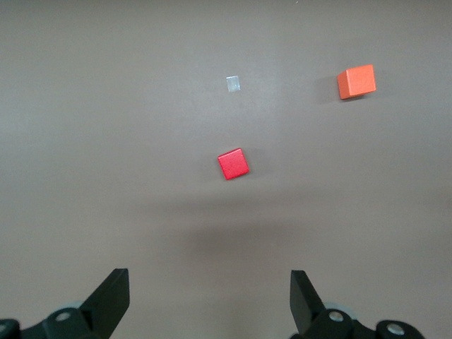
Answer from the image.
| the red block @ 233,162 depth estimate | 0.535 m |
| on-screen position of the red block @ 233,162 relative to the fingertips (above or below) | Above |
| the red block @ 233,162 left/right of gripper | Right |
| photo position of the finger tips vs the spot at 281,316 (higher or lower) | Higher |
